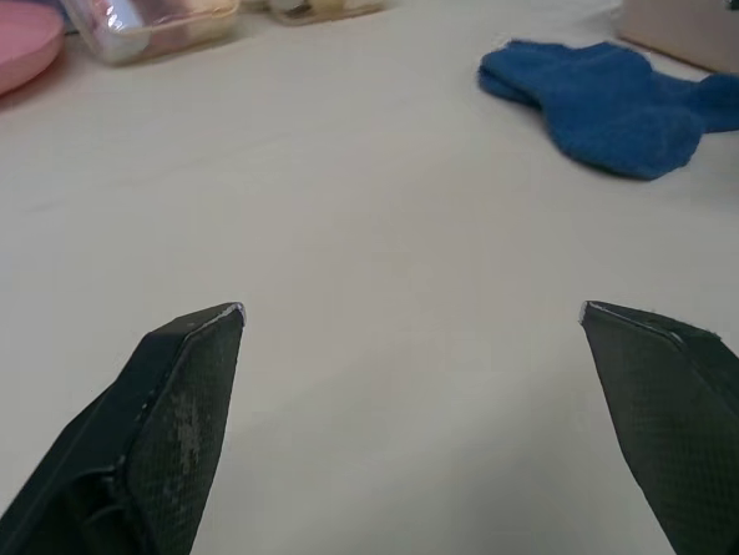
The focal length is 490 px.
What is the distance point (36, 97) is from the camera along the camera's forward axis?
1.149ft

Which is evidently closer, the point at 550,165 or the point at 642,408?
the point at 642,408

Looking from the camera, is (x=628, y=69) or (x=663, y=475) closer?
(x=663, y=475)

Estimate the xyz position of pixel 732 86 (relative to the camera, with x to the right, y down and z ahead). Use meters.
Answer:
(0.231, -0.121, 0.311)

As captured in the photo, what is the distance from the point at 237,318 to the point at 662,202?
22.5 centimetres

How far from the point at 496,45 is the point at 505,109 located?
4.93 inches

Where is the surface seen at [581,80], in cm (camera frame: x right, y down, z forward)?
(13.7, -12.8, 31.8)

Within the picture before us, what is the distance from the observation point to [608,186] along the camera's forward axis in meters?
0.250

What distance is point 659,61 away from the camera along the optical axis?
15.10 inches

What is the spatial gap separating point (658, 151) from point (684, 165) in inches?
0.67

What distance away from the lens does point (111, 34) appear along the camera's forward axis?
1.212ft

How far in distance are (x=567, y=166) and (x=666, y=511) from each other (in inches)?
8.77

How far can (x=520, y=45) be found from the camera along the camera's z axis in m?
0.367

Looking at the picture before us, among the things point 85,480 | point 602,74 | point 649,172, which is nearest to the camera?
point 85,480

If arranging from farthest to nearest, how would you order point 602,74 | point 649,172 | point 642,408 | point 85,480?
point 602,74 > point 649,172 > point 642,408 > point 85,480

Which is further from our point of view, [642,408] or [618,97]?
[618,97]

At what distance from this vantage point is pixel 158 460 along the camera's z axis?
62mm

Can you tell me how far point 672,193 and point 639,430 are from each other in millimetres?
205

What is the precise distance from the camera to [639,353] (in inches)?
3.16

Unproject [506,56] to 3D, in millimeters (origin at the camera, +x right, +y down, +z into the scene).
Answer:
(98, -158, 350)

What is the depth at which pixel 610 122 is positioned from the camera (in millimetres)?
283

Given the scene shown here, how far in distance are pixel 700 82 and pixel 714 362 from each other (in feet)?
1.099

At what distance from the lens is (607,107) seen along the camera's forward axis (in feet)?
0.966
